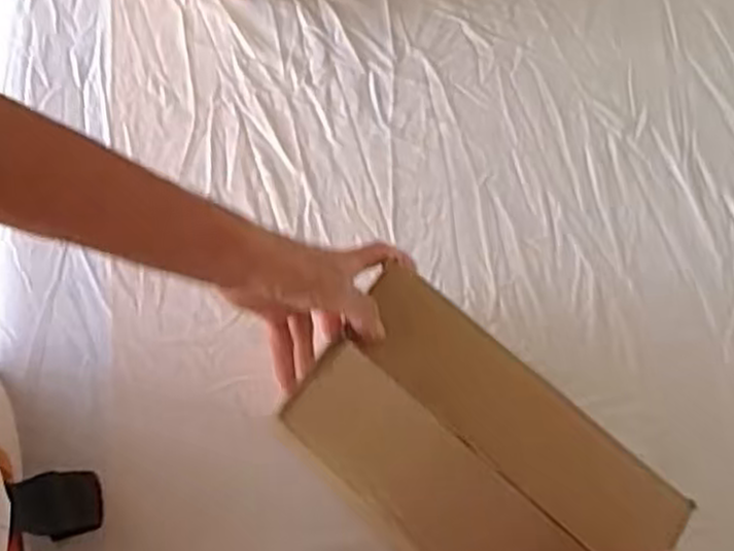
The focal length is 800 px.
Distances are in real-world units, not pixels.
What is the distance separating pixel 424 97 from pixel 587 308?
232mm

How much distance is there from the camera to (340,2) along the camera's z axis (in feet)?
2.423

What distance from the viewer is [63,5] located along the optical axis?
691 mm

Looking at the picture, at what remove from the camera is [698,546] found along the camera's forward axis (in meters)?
0.688

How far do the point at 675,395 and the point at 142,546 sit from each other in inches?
17.37

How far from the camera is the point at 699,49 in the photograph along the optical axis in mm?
779

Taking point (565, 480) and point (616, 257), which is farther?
point (616, 257)

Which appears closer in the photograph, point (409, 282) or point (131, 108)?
point (409, 282)

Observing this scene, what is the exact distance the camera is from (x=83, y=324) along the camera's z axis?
0.646 metres

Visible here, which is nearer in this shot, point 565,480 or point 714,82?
point 565,480

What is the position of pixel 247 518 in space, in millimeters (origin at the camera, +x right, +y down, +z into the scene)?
(-91, 177, 623)

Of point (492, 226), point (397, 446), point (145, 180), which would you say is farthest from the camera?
point (492, 226)

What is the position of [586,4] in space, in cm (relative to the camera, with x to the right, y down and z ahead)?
(21.1, -26.4, 77.4)

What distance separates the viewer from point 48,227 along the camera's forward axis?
0.399m

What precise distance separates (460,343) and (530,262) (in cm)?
21.6

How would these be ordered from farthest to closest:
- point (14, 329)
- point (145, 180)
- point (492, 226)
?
point (492, 226) → point (14, 329) → point (145, 180)

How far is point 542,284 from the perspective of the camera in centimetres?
71.4

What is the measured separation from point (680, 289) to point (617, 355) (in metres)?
0.084

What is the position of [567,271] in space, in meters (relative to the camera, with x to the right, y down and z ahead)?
(0.170, -0.008, 0.721)

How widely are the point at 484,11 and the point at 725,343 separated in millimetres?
359

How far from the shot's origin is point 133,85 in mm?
688

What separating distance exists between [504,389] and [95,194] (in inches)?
10.84

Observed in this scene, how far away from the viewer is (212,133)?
2.279 feet
